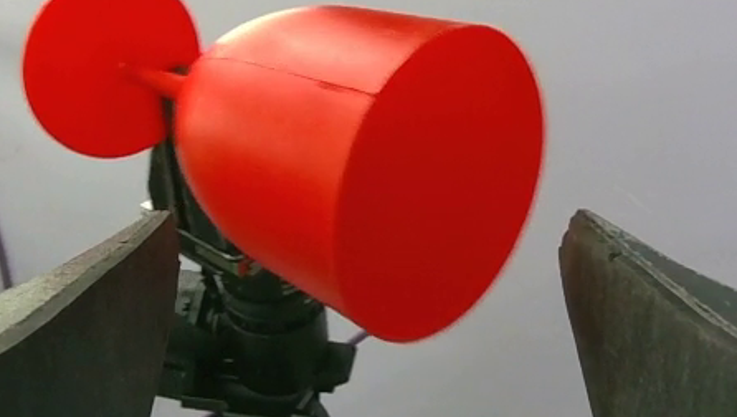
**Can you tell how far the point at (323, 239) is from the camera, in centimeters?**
It's 14.8 centimeters away.

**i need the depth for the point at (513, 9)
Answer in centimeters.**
Close to 71.4 centimeters.

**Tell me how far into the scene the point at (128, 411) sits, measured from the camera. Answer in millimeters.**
About 120 millimeters from the camera.

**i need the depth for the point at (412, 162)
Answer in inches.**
Roughly 6.0 inches.

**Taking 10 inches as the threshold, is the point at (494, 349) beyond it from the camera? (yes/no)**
yes

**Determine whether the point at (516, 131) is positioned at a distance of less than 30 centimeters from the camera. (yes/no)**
yes

